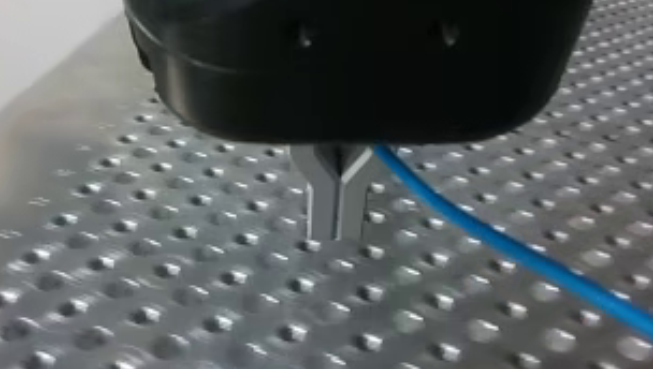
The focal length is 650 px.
lens-to-spot at pixel (394, 335) distance ... 17.5 cm
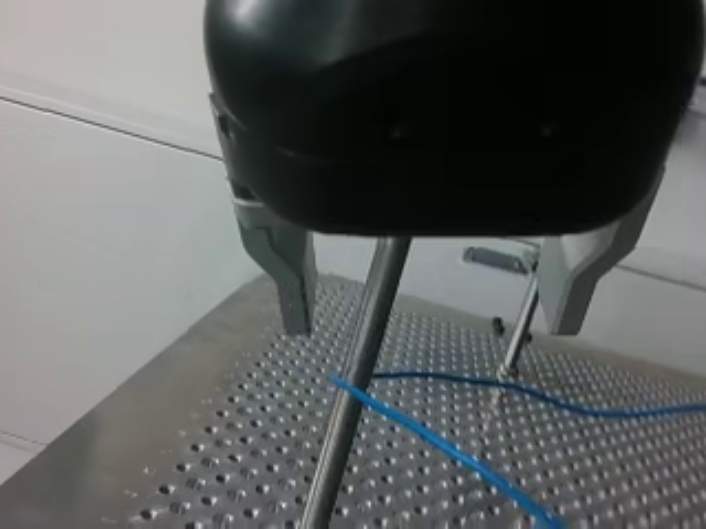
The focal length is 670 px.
lens-to-thin post located at (351, 382) distance ... 24.8 cm
